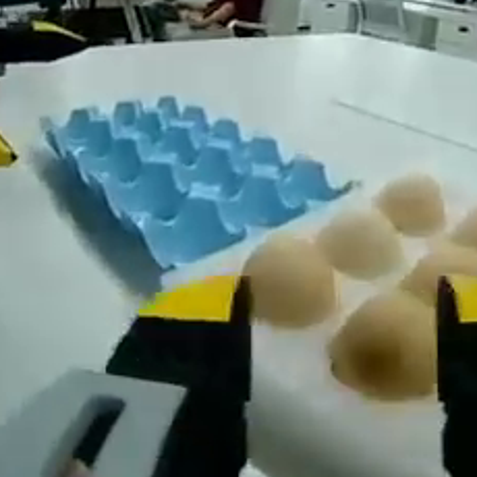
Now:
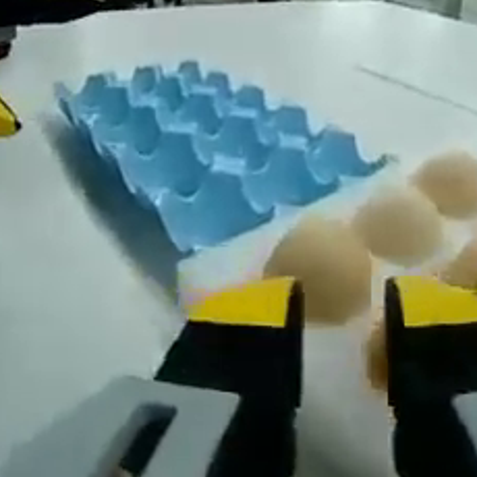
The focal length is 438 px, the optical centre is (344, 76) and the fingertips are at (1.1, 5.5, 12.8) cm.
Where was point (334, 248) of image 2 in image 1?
[297, 263]
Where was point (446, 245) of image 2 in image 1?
[402, 260]
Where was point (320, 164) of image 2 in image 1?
[289, 190]
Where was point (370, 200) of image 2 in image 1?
[333, 221]
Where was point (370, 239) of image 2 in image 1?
[332, 255]
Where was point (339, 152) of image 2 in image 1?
[307, 179]
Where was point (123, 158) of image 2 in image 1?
[108, 186]
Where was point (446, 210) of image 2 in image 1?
[404, 228]
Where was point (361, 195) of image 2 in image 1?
[326, 217]
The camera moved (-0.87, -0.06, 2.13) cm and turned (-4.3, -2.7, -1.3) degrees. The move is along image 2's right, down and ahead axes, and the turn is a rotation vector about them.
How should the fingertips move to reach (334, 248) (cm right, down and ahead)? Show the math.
In image 1: (297, 263)
Lens distortion: too large to triangulate
Depth ~ 14.9 cm
Right of the camera ~ -0.4 cm
Down from the camera ~ 6.2 cm
Offset = (right, down, depth) - fingertips = (-0.4, 6.2, 14.9) - (1.1, 5.5, 12.8) = (-1.5, 0.7, 2.1) cm
Would the fingertips close on that exact spot? no
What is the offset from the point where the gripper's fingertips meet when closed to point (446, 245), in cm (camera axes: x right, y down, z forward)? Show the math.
In image 1: (402, 260)
Lens distortion: too large to triangulate
Depth ~ 18.6 cm
Right of the camera ~ 4.7 cm
Down from the camera ~ 7.8 cm
Offset = (right, down, depth) - fingertips = (4.7, 7.8, 18.6) - (1.1, 5.5, 12.8) = (3.6, 2.3, 5.8) cm
Would the fingertips close on that exact spot? no
